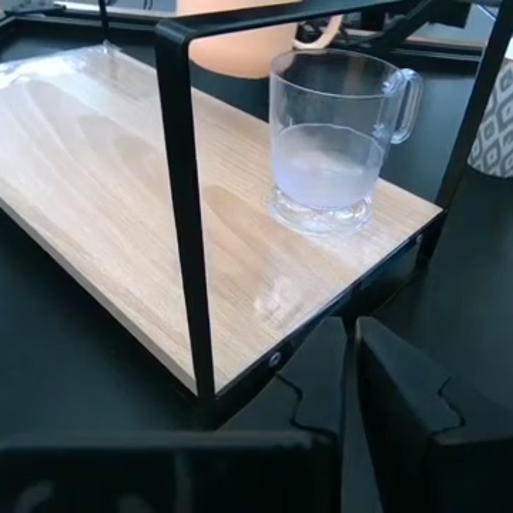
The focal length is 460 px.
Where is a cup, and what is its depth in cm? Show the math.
Location: (335, 164)
Edge pixels: (345, 52), (345, 231)
Span in pixels = 231 - 52 = 179 px
True span ≈ 10.5 cm
Depth = focal length × true span / span in pixels = 460 × 10.5 / 179 = 27.0 cm
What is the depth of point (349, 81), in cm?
27.0
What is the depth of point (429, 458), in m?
0.06
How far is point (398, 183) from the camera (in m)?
0.43
